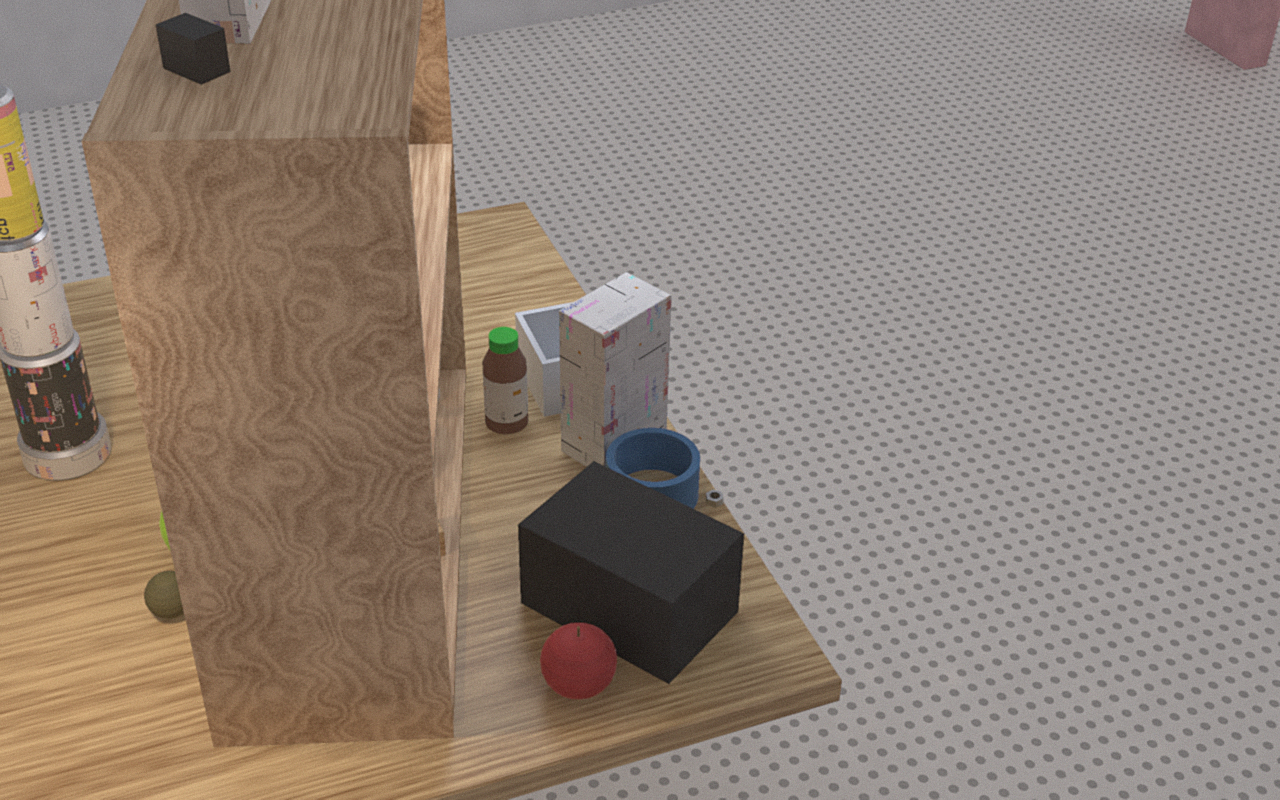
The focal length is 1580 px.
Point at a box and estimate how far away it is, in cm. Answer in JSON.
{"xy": [631, 568], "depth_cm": 133.1}
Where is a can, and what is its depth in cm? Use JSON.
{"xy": [32, 298], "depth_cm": 143.6}
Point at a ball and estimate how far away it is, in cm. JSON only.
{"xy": [163, 596], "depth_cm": 138.1}
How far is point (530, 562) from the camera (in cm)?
139.1
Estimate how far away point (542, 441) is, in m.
1.621
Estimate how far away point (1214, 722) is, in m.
2.360
